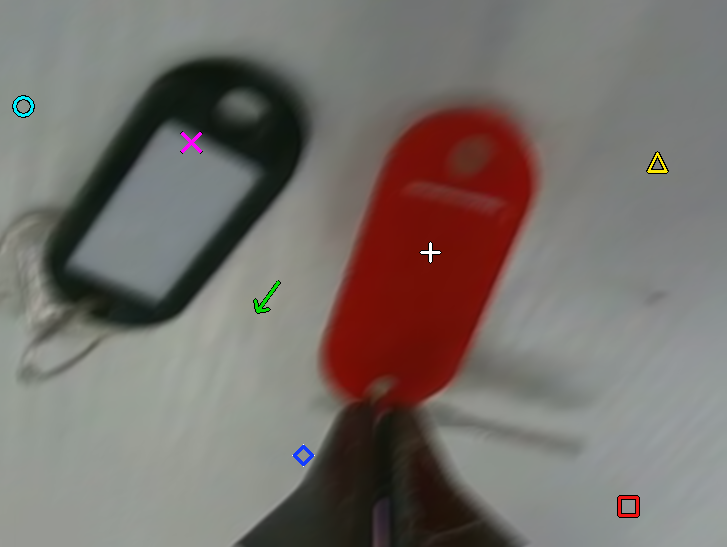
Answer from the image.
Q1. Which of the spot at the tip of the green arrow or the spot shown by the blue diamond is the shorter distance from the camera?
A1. the spot at the tip of the green arrow

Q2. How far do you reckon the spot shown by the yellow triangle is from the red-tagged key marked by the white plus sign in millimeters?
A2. 36 millimetres

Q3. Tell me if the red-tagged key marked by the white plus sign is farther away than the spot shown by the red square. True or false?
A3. false

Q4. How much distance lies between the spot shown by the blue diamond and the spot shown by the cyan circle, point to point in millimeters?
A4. 94 millimetres

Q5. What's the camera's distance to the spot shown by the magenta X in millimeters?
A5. 123 millimetres

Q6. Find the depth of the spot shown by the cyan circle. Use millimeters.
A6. 120 millimetres

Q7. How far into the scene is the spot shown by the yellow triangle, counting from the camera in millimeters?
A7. 138 millimetres

